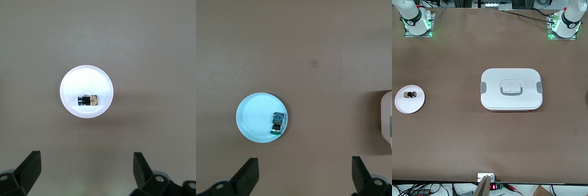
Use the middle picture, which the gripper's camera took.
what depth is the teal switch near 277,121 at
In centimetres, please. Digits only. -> 56.2
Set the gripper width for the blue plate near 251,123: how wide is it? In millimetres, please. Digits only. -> 188
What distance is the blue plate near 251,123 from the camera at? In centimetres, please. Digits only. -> 58.6
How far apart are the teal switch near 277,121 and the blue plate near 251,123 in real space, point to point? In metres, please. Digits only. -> 0.107
